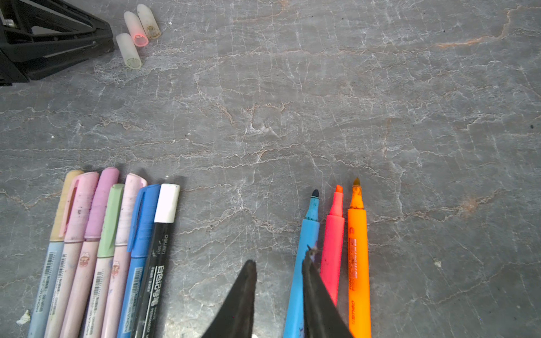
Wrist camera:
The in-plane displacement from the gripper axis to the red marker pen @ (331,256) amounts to 4.4 centimeters to the right and 4.1 centimeters down.
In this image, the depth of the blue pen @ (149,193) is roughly 16.9 centimeters.
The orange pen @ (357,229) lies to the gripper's right.
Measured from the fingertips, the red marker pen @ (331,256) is 7.3 centimeters away.
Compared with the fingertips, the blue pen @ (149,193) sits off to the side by 11.3 centimeters to the left.
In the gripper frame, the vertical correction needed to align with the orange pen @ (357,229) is 2.7 centimeters down.
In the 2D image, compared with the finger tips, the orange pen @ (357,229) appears higher.
